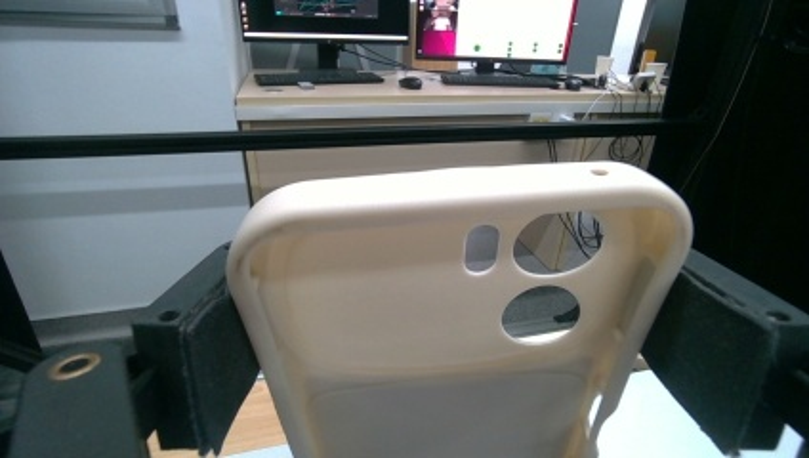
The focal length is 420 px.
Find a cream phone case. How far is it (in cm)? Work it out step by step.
Pixel: (458, 315)
Edge pixels: (237, 310), (659, 310)
Span in pixels = 659 - 237 = 422 px
Actual span ~ 8.0 cm
Distance from the camera = focal length * actual span / span in pixels = 420 * 8.0 / 422 = 8.0 cm
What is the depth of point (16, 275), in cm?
122.6
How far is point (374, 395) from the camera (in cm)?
9.0
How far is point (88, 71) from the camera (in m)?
1.043
